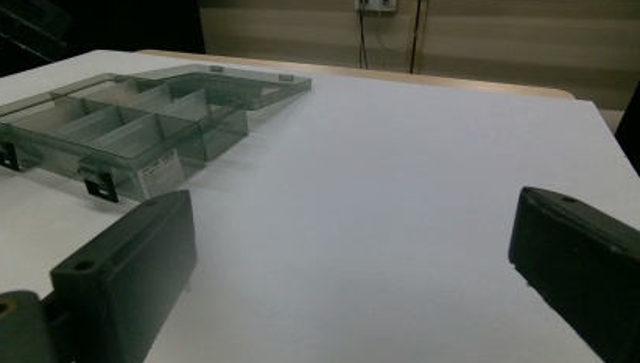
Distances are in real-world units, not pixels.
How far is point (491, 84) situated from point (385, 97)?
20.0cm

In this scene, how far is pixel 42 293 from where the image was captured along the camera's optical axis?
0.184m

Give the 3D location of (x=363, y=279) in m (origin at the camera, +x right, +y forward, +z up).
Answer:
(0.024, 0.187, -0.054)

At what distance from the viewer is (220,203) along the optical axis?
24.6cm

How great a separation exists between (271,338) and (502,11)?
154.3 cm

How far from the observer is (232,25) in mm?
1649

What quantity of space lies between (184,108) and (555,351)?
12.41 inches

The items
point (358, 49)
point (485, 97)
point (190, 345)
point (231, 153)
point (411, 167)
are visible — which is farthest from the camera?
point (358, 49)

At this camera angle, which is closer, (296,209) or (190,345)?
(190,345)

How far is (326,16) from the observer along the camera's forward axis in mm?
1496

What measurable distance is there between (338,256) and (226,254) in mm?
68

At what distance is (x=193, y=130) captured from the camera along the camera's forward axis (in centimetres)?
26.3

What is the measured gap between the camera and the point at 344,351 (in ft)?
0.507

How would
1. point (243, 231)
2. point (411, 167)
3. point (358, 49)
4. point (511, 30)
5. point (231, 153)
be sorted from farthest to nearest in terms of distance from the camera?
point (358, 49) > point (511, 30) > point (231, 153) > point (411, 167) > point (243, 231)

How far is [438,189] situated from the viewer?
0.251 m

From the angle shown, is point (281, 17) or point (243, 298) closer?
point (243, 298)

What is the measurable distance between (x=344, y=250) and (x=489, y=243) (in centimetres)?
8.9

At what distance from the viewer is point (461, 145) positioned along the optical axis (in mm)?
303

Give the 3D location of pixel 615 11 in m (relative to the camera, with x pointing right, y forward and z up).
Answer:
(1.061, 1.202, 0.609)

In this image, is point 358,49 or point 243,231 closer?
point 243,231

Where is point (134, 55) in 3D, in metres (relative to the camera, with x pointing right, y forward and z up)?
(-0.327, 0.594, 0.223)

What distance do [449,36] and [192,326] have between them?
153.4 centimetres

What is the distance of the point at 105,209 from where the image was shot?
0.799ft
